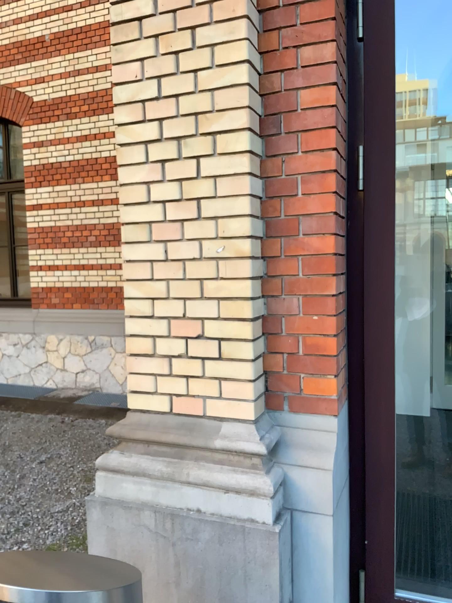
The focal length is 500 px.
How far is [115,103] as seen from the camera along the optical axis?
1.83 m

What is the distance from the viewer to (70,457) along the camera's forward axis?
418 cm

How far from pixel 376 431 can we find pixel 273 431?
0.46 metres

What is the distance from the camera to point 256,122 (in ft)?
5.81

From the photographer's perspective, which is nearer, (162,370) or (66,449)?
(162,370)

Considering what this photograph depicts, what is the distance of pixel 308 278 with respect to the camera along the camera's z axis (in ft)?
5.74

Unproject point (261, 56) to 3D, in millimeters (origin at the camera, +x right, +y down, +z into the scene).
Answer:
(125, -823, 1740)

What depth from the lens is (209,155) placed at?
1703 millimetres

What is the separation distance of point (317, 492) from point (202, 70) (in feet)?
4.84

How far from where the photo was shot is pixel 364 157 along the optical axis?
6.03 ft

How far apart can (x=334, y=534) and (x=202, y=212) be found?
1318 millimetres

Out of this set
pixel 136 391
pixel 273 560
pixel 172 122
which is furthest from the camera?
pixel 136 391

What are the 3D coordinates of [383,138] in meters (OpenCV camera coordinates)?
(0.58, -0.57, 1.85)

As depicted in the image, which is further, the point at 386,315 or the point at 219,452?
the point at 386,315

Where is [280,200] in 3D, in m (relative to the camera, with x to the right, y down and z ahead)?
(0.19, -0.33, 1.76)

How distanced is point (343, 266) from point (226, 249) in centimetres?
41

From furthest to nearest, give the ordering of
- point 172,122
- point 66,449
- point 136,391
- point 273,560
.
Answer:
point 66,449
point 136,391
point 172,122
point 273,560

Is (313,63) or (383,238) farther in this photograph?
(383,238)

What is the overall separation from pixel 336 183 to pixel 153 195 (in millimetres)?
644

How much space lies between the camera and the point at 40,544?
2.84 metres

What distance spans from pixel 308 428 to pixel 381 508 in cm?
50

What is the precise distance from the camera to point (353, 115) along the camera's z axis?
6.04 ft

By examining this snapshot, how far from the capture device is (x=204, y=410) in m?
1.78
